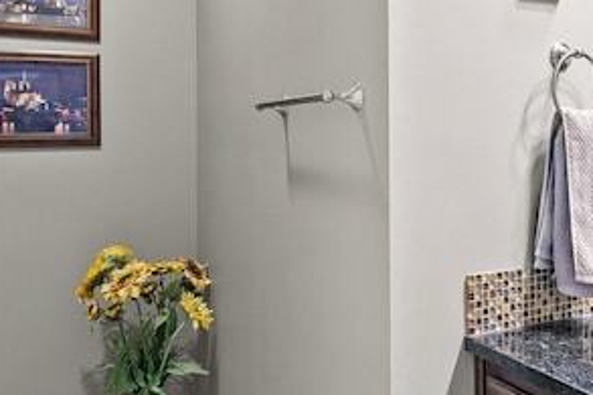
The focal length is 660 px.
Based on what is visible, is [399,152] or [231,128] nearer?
[399,152]

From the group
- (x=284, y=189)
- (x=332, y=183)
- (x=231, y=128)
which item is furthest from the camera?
(x=231, y=128)

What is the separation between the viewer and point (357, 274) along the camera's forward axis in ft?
4.42

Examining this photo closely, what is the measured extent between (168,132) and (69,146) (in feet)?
1.22

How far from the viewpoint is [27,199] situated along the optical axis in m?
2.59

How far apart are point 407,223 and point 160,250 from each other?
1750 millimetres

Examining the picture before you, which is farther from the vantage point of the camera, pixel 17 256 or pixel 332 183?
pixel 17 256

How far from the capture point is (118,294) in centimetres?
237

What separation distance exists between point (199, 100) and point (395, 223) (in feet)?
5.58

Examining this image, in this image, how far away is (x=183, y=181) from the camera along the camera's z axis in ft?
9.16

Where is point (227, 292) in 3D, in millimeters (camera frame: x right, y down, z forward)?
(-229, 325, 2388)

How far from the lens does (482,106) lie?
1.24 metres

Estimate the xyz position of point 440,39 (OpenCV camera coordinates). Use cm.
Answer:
(27, -30, 120)

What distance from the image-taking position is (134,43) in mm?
2669

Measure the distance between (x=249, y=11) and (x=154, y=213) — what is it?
1.07 metres

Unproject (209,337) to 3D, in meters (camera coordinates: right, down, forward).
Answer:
(-0.32, 0.53, 2.68)

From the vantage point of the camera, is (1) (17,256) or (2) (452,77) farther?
(1) (17,256)

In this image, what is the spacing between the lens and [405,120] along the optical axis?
3.90 ft

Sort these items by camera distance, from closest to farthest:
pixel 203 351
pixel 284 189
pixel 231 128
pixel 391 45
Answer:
pixel 391 45 < pixel 284 189 < pixel 231 128 < pixel 203 351

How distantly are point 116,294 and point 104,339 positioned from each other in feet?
1.47

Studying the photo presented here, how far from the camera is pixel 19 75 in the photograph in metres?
2.53

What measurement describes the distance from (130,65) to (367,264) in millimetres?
1717
